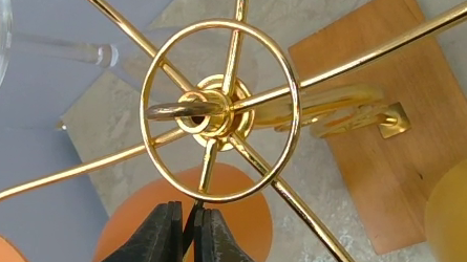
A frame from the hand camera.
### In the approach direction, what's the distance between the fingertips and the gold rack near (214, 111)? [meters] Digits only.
0.02

